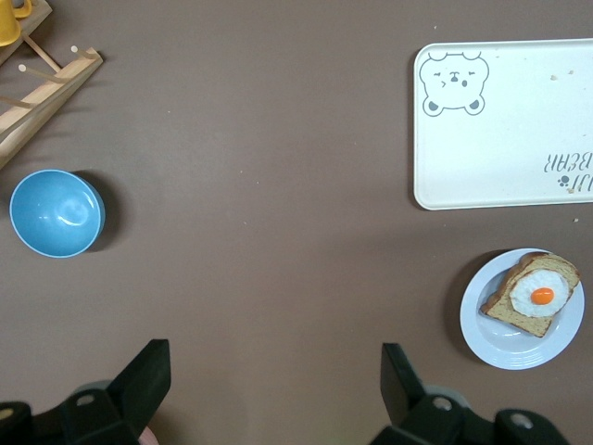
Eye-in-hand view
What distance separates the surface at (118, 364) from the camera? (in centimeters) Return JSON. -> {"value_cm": 63.2}
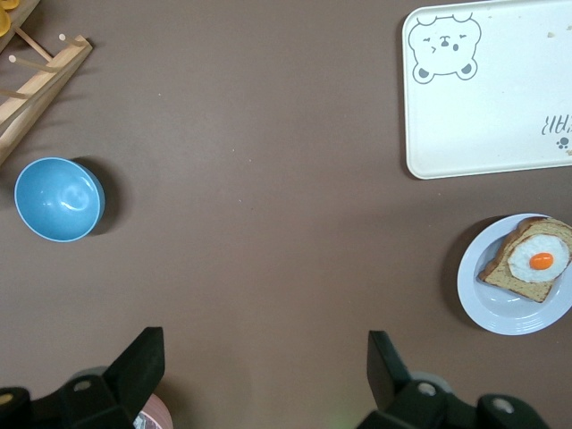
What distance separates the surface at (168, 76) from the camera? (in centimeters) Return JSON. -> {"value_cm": 55.7}
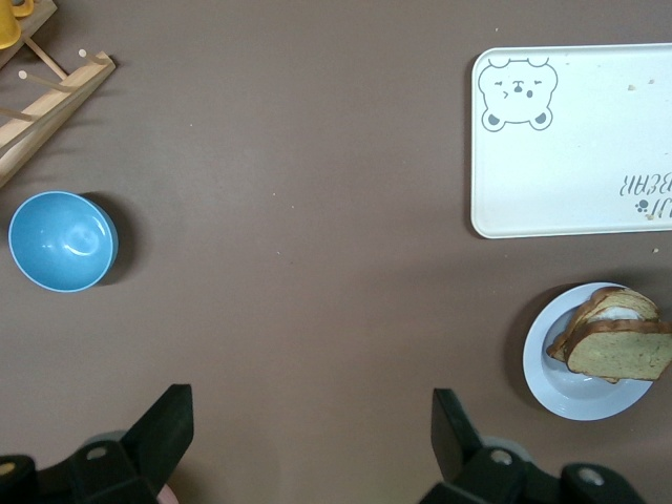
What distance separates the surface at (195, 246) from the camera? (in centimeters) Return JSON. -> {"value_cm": 59.3}
